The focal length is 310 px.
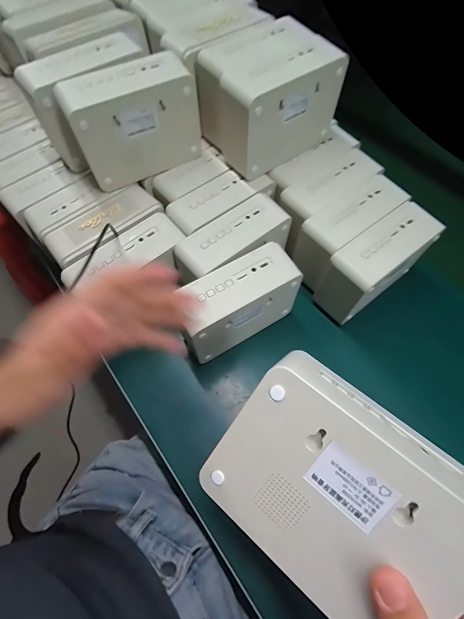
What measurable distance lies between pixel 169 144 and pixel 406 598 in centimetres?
43.6

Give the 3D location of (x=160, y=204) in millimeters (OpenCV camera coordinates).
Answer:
(-90, -130, 390)

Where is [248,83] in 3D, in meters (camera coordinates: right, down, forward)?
(0.016, -0.225, 0.311)

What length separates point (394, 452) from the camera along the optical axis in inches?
6.27

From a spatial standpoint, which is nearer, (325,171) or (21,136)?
(325,171)

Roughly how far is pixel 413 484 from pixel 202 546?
0.985 feet

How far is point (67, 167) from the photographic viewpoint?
0.41m

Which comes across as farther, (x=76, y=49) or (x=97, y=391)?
(x=97, y=391)

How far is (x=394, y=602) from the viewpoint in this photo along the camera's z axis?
0.487 feet

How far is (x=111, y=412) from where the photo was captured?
1.06m

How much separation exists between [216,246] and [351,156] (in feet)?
0.74

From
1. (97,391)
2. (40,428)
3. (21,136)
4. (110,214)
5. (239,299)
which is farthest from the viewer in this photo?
(97,391)

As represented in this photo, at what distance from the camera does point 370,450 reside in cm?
16.4

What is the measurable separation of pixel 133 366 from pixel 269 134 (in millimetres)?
314

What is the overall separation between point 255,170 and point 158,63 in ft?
0.49

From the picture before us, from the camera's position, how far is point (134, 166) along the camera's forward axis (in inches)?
14.85

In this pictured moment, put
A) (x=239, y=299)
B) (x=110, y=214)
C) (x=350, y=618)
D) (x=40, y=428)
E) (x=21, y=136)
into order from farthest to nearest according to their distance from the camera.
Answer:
1. (x=40, y=428)
2. (x=21, y=136)
3. (x=110, y=214)
4. (x=239, y=299)
5. (x=350, y=618)

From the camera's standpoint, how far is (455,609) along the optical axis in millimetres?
148

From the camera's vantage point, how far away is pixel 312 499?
17.5cm

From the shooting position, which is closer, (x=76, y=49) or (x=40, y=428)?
(x=76, y=49)

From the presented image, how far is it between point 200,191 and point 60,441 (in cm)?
80.5

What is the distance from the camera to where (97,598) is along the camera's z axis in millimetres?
253

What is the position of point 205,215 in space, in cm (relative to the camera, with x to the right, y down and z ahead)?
(-3.1, -11.1, 36.9)
